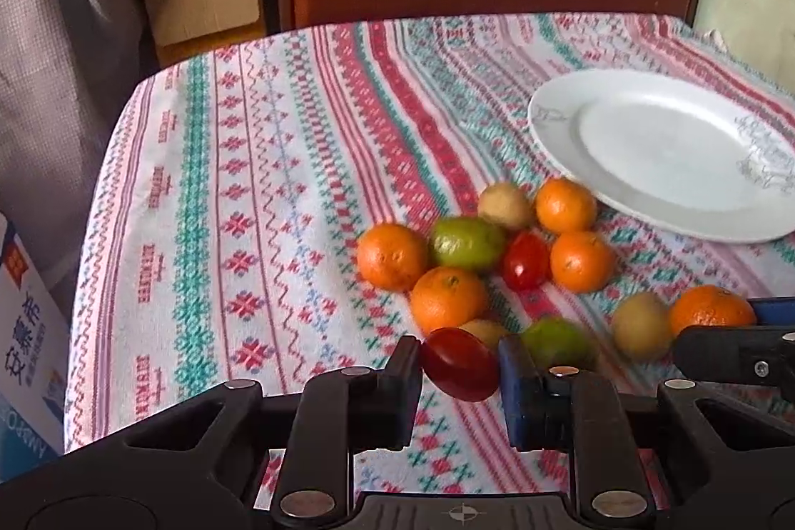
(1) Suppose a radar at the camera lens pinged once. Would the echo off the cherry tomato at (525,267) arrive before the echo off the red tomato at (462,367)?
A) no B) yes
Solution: A
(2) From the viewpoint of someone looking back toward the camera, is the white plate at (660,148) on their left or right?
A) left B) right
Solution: A
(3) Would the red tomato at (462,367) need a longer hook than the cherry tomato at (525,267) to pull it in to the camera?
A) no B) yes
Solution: A
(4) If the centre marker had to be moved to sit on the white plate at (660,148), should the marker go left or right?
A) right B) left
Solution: A
